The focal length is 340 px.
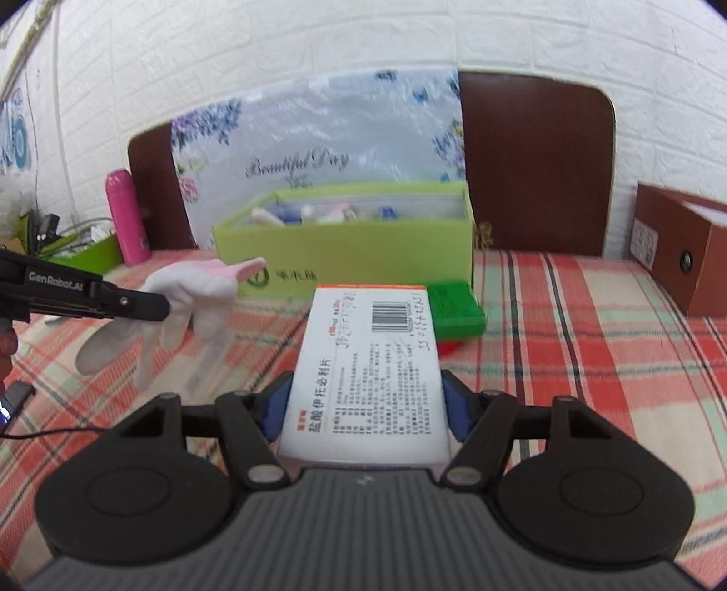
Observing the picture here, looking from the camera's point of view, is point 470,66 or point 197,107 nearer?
point 470,66

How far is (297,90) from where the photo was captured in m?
0.41

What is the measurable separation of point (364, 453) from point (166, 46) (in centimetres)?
71.4

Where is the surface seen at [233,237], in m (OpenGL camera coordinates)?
(-0.144, 0.066, -0.346)

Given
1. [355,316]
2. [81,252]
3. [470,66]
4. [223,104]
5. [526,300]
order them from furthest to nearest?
[81,252] → [223,104] → [470,66] → [526,300] → [355,316]

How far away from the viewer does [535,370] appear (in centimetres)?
24.4

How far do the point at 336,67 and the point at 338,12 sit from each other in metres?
0.09

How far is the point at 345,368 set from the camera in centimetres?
13.0

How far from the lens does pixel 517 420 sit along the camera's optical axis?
0.08m

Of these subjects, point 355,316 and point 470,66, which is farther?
point 470,66

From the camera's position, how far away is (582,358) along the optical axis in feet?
0.80

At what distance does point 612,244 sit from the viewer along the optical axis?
1.330 feet

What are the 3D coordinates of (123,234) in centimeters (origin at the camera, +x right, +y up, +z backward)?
(-48.5, 12.7, -54.4)

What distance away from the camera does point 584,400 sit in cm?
20.8

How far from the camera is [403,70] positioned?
364mm

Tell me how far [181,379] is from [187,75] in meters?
0.52

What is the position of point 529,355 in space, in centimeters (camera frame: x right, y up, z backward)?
(13.9, -4.9, -25.9)

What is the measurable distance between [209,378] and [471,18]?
0.52 m

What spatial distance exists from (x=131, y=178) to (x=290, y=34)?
41.9 cm

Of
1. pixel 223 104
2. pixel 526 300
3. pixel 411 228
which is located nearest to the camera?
pixel 411 228

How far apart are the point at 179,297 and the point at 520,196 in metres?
0.41

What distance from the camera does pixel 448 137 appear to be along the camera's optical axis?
1.280 feet
